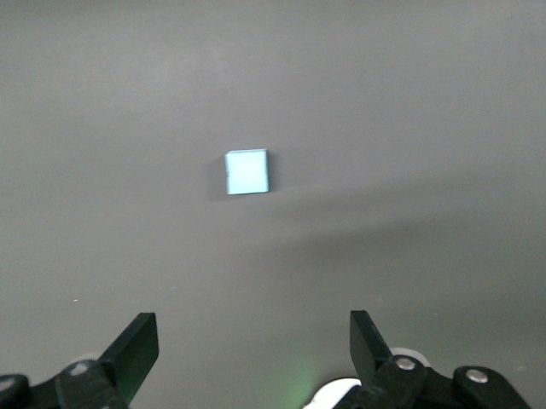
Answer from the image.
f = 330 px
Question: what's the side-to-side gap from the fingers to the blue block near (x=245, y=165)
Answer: left by 1.4 inches

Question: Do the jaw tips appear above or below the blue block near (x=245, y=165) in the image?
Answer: below

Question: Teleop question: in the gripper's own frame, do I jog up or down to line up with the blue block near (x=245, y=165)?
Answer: up

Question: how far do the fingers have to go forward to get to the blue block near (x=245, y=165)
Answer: 13.6 inches

